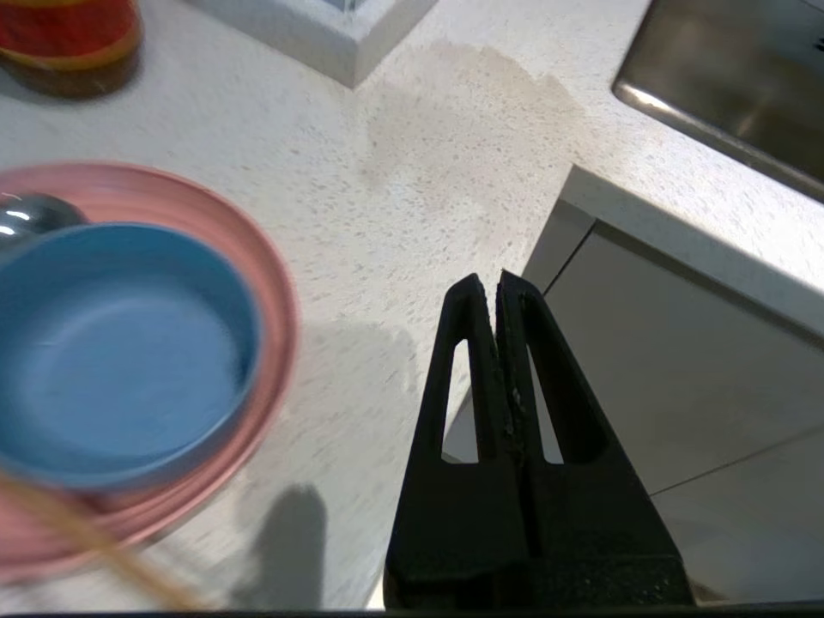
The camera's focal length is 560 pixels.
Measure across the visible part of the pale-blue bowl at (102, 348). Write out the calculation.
Physical size: about 11.4 cm
Endpoints: (76, 490), (127, 223)
Size in the image = sqrt((127 - 76)^2 + (490 - 223)^2) = 272 px
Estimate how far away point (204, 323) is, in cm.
28.3
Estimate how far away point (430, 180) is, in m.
0.387
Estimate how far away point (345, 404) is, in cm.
29.8
